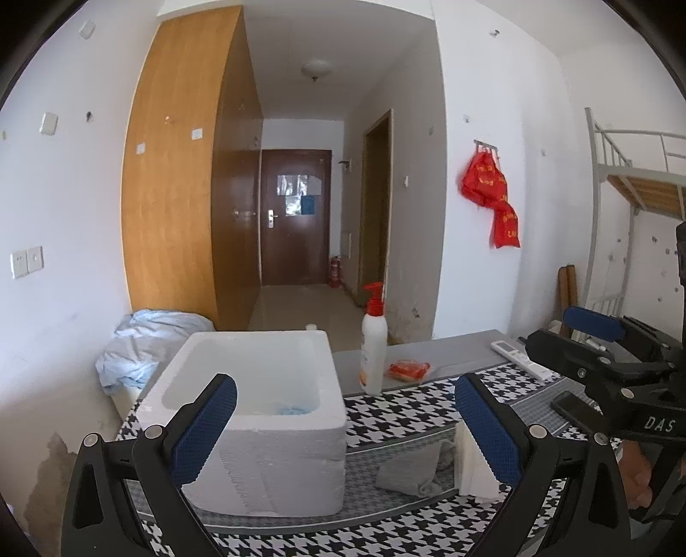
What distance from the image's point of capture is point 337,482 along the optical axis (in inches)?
7.85

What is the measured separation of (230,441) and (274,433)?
0.120 feet

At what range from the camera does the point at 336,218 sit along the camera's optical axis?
3786 millimetres

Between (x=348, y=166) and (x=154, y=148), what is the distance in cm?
269.9

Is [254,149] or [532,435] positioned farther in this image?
[254,149]

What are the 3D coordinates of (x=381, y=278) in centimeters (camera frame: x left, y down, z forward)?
(-36.2, -20.0, 261.7)

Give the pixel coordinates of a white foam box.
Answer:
[257, 411]

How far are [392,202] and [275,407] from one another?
2003 millimetres

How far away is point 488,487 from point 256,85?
3275mm

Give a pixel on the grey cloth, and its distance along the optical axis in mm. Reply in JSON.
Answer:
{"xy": [412, 469], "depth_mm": 255}

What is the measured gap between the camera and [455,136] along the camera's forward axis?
4.001ft

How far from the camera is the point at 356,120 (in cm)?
277.8

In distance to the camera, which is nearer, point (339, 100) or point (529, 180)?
point (529, 180)

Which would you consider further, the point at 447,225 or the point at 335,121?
the point at 335,121

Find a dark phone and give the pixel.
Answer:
[575, 411]

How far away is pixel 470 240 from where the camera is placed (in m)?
1.431

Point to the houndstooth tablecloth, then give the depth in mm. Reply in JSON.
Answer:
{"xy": [399, 411], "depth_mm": 407}

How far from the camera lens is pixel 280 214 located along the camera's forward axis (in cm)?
358.2

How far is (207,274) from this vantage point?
1272mm

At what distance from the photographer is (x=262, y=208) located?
3.501m

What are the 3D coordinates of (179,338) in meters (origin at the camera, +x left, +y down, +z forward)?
(0.786, 0.189, 1.063)
